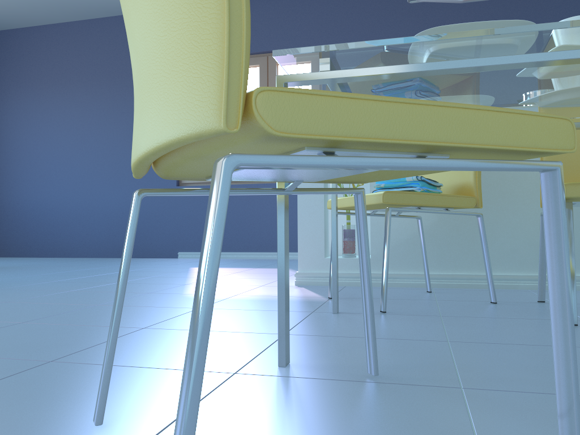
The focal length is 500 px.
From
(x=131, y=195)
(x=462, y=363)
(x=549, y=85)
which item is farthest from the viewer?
(x=131, y=195)

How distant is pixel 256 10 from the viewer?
190 inches

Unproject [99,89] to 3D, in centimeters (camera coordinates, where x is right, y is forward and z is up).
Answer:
(-198, 522, 133)

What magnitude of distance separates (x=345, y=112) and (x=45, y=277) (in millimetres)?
2905

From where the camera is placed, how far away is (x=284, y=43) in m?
4.74

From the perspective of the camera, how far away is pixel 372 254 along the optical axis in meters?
2.31

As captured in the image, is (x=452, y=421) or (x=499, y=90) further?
(x=499, y=90)

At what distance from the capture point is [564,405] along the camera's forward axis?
1.82ft

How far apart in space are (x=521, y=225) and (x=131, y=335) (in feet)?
5.53

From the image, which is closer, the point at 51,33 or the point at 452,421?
the point at 452,421

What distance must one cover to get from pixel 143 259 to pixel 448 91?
4.18 metres

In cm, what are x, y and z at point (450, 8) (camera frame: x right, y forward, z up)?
(140, 438, 183)

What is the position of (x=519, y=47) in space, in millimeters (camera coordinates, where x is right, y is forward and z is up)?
(407, 893, 302)

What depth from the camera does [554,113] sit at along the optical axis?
140cm

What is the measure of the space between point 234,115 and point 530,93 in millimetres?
1039

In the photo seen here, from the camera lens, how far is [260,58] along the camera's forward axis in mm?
4840

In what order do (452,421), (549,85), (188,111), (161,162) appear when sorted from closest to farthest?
(188,111) < (161,162) < (452,421) < (549,85)

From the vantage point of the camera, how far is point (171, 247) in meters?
4.97

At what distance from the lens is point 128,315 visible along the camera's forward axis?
154 centimetres

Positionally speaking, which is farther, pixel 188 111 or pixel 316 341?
pixel 316 341

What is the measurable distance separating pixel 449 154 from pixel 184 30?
295 millimetres

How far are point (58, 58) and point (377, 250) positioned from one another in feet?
15.0

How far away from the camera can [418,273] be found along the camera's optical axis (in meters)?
2.25
